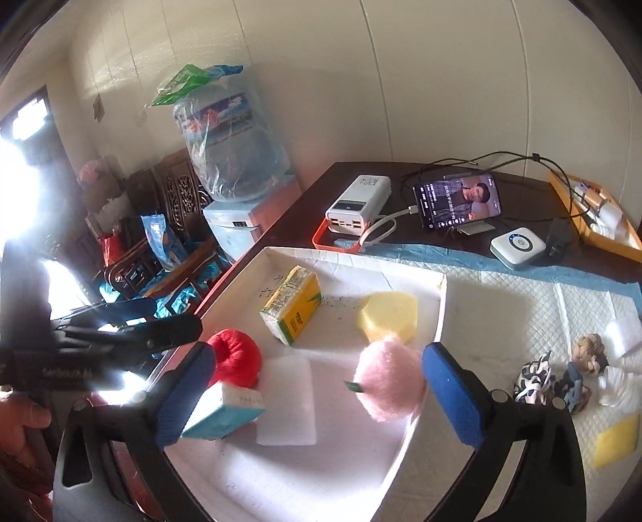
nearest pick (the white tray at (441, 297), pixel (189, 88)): The white tray at (441, 297).
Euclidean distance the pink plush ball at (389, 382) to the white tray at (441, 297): 114 mm.
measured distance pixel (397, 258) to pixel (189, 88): 647 mm.
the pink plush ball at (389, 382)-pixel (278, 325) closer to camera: The pink plush ball at (389, 382).
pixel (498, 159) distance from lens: 473 mm.
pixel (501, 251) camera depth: 272 mm.
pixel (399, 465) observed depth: 125 mm.
